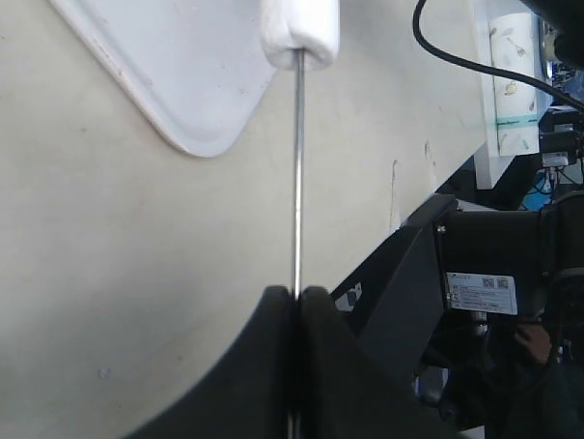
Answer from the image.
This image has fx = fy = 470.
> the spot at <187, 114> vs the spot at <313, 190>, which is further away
the spot at <313, 190>
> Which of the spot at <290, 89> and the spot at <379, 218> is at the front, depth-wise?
the spot at <290, 89>
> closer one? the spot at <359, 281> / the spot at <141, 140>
the spot at <141, 140>
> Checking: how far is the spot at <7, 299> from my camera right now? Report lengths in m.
0.15 meters
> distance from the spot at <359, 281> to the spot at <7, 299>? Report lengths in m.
0.31 meters
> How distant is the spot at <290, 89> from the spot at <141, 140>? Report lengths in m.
0.13 meters
